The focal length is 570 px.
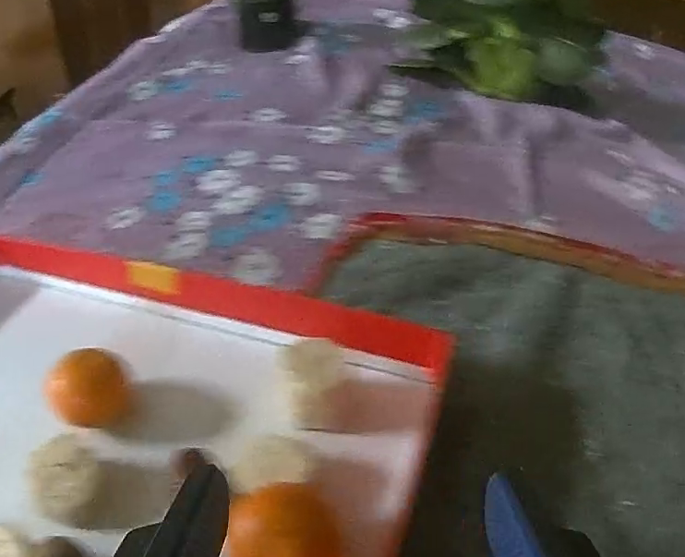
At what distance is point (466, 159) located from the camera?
1.191ft

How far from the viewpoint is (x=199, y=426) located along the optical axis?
205 millimetres

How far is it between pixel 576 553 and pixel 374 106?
0.379m

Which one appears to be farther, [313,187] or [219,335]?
[313,187]

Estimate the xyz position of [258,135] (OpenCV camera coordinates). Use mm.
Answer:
(-58, -100, 386)

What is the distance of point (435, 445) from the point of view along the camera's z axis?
0.667 ft

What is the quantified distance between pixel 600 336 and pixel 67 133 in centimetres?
39.3

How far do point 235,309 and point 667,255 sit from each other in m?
0.239

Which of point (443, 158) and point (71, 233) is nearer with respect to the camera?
point (71, 233)

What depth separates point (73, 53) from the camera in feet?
4.329

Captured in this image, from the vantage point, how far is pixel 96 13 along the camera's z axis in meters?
1.289

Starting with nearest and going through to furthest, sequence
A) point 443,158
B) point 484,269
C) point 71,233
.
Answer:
point 484,269 → point 71,233 → point 443,158

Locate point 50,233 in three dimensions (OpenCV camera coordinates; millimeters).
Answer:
(-178, -31, 314)

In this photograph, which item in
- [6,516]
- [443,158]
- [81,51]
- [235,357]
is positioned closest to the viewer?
[6,516]

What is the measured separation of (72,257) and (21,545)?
5.79 inches

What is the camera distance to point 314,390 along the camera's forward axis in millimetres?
189

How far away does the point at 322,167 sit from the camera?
1.159 ft

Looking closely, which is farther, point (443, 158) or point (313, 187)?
point (443, 158)

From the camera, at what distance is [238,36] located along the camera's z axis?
0.532 m

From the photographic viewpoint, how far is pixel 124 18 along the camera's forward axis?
4.371 feet

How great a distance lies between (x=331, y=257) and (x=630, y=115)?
1.061 ft

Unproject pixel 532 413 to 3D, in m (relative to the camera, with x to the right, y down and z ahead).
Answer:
(0.077, 0.053, 0.216)

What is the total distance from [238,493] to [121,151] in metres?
0.290
